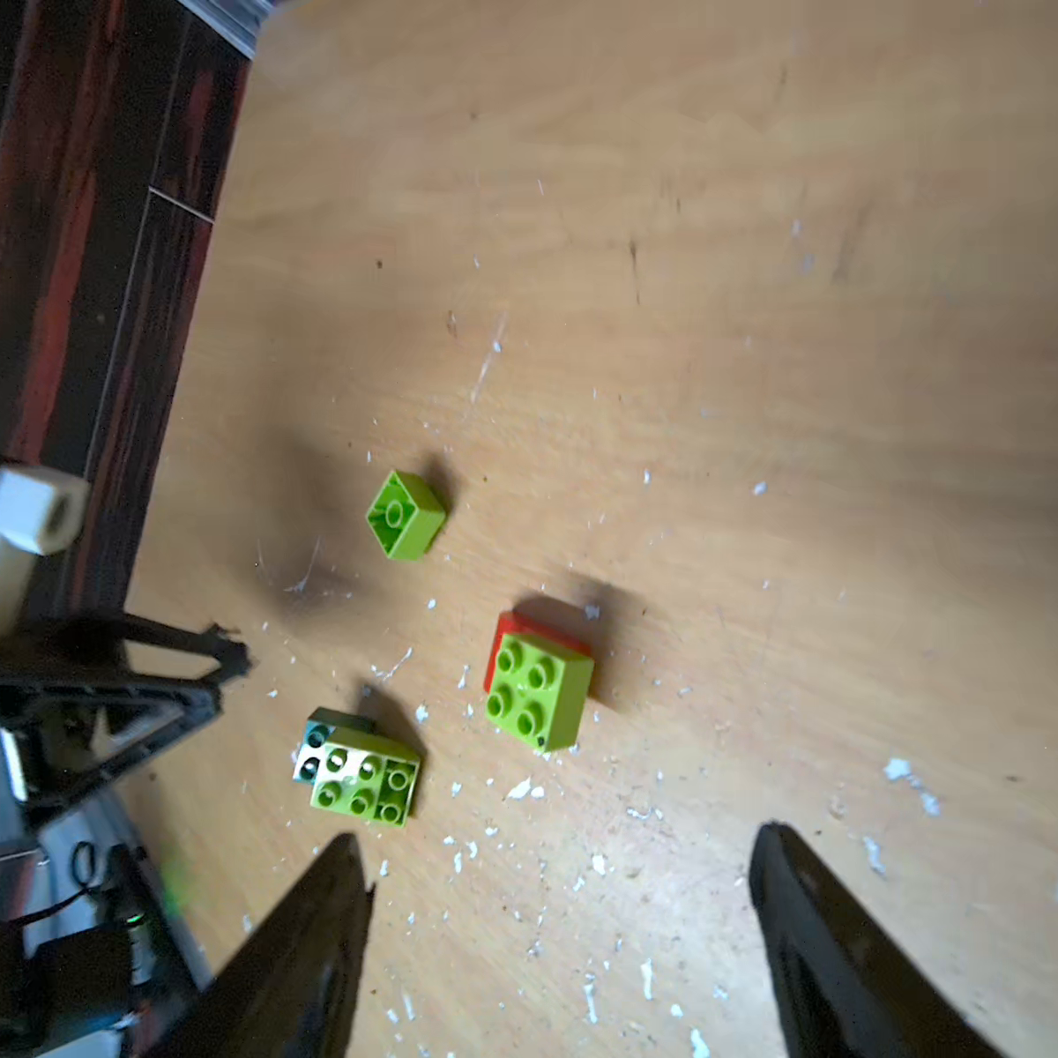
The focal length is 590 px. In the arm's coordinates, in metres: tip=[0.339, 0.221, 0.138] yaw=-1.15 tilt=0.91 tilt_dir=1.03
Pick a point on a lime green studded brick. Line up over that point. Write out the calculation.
Lime green studded brick: at (540, 689)
Spot straight below the gripper: (782, 771)
Offset right in the image ≈ -0.070 m
Offset up in the image ≈ 0.024 m
Image right, in the arm's axes = (cos(yaw), sin(yaw)) = (cos(-1.15), sin(-1.15)) = (0.408, -0.913)
Image up, in the arm's axes = (-sin(yaw), cos(yaw)) = (0.913, 0.408)
Move = offset right * image right + offset up * image up = -0.070 * (0.408, -0.913) + 0.024 * (0.913, 0.408) = (-0.007, 0.074) m
Goal = tip + move = (0.339, 0.221) + (-0.007, 0.074) = (0.332, 0.295) m
Distance to move = sqrt((-0.007)^2 + 0.074^2) = 0.074 m
Already lined up (within 0.02 m)? 0.074 >= 0.02, so no
